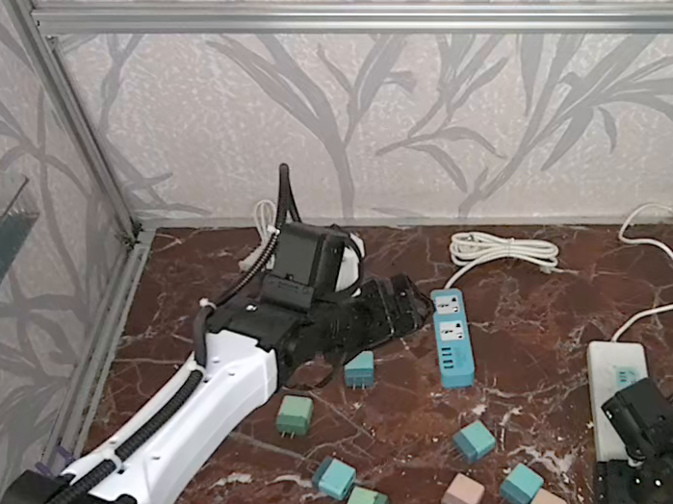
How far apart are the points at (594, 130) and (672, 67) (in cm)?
15.0
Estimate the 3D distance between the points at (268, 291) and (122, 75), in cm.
59.6
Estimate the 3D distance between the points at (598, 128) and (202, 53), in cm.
62.1
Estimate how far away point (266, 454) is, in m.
0.973
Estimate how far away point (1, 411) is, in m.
0.938
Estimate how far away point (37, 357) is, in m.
1.025
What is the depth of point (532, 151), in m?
1.188
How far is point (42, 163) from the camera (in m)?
1.039
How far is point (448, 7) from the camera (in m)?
0.980
